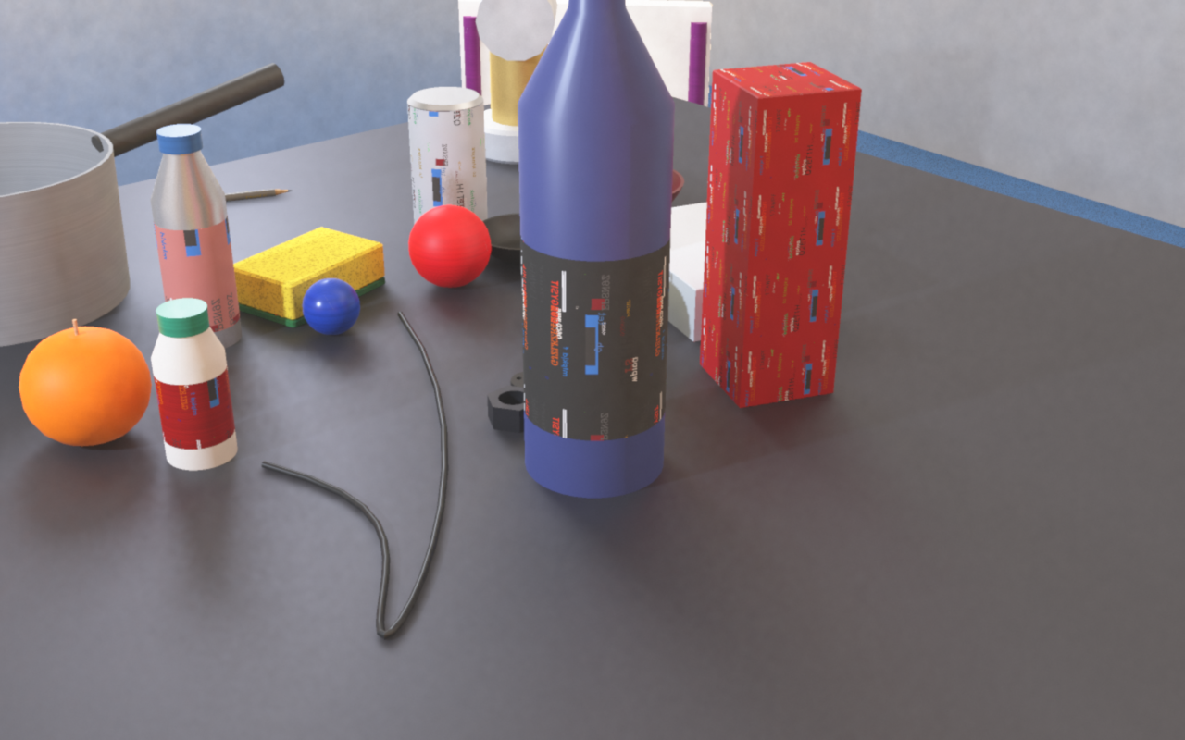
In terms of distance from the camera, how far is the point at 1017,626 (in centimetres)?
72.1

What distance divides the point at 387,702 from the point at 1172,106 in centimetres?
352.0

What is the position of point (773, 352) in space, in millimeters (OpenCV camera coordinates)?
(122, -12, 925)

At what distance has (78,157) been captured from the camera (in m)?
1.14

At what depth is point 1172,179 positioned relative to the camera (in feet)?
12.18

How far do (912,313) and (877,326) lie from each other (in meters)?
0.04

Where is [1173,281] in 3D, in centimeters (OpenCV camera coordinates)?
(48.3, -7.3, 113.9)

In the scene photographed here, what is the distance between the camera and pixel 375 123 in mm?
4249

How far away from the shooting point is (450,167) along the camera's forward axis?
3.888 ft

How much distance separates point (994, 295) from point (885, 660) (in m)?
0.50

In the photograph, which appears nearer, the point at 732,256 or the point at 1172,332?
the point at 732,256

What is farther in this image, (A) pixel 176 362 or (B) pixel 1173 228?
(B) pixel 1173 228

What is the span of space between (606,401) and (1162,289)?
567mm

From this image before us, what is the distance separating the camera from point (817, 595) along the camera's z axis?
745 millimetres

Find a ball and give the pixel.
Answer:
[449, 246]

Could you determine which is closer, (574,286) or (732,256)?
(574,286)

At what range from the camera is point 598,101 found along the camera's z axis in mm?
729

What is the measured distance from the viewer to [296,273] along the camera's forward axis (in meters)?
1.05
